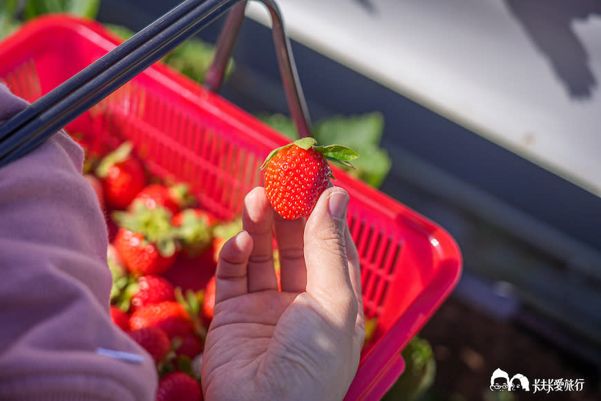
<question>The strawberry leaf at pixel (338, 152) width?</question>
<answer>0.7cm.</answer>
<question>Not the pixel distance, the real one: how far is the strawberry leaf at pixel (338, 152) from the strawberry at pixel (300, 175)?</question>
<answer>2.1cm.</answer>
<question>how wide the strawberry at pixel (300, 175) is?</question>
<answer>3.1cm.</answer>
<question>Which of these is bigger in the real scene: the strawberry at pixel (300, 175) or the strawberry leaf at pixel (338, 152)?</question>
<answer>The strawberry.</answer>
